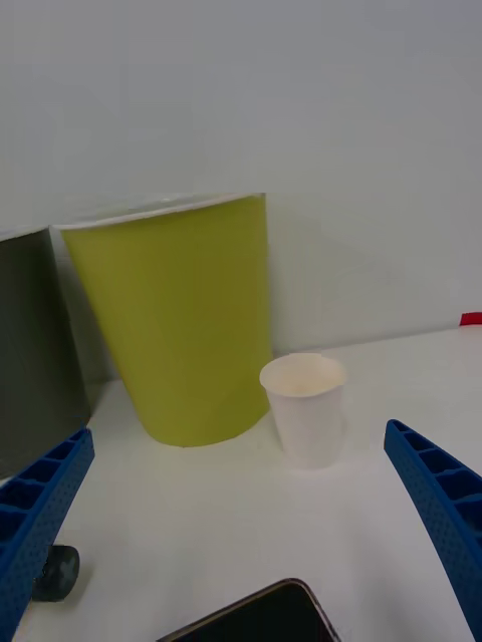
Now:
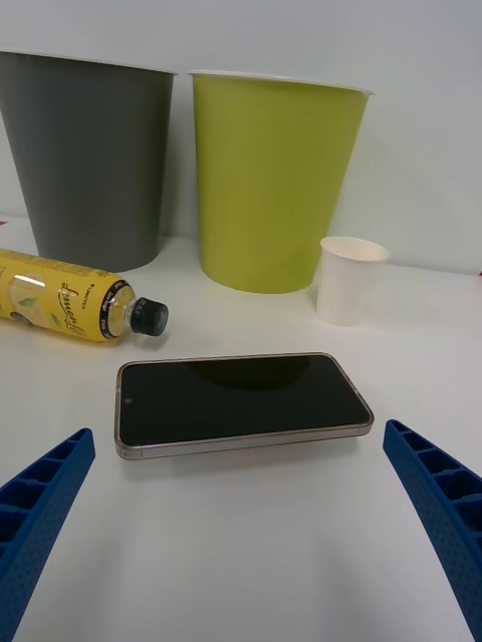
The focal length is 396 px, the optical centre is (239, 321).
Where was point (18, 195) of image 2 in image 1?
out of view
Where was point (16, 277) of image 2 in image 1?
out of view
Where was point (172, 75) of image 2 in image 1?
[42, 231]
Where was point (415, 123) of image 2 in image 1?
[331, 198]
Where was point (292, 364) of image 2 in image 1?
[247, 625]
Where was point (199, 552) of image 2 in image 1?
out of view
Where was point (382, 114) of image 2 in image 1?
[293, 199]
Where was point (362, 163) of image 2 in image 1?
[289, 251]
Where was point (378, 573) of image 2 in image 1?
out of view
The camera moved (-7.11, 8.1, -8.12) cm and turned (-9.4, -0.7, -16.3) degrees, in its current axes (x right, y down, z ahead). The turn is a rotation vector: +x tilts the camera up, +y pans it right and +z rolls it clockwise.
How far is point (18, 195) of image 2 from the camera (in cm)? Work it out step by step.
Match in image 1: out of view, so can't triangulate
Depth by eye ≈ 64.1 cm
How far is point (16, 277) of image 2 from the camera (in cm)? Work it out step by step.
Match in image 1: out of view, so can't triangulate
Depth by eye ≈ 34.0 cm
